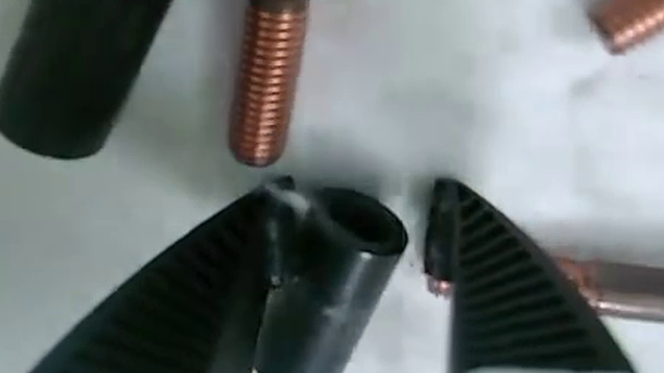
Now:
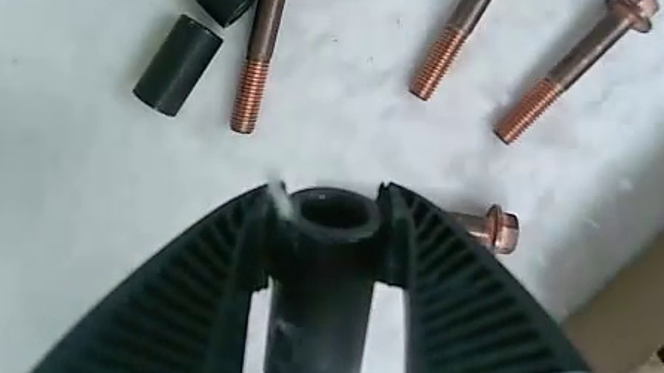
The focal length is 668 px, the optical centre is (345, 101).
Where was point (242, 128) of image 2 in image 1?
[257, 158]
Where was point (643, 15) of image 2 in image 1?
out of view
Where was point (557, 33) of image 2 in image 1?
out of view
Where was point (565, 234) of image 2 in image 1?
out of view
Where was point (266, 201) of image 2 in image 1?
on the gripper
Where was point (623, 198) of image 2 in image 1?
out of view
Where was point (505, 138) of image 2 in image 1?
out of view
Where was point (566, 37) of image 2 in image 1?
out of view
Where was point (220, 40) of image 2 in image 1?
out of view
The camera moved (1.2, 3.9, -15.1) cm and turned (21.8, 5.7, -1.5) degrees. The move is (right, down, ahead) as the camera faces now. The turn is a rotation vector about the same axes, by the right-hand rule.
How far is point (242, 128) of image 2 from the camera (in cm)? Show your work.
Match in image 1: (257, 158)
Lens distortion: small
Corrected for the turn = (257, 158) rotated by (-21.8, -5.7, 1.5) degrees = (168, 437)
Disparity in y = 437 - 128 = 309 px
Pixels from centre = 437 - 101 = 336 px
Depth = (focal length · move down - pixels from centre · move ahead) / disparity = (668 · 3.9 - 336 · (-15.1)) / 309 = (2605.2 - (-5073.6)) / 309 = 7678.8 / 309 = 24.9 cm
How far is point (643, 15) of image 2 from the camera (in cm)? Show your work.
Match in image 1: out of view, so can't triangulate
Estimated depth ≈ 24.9 cm
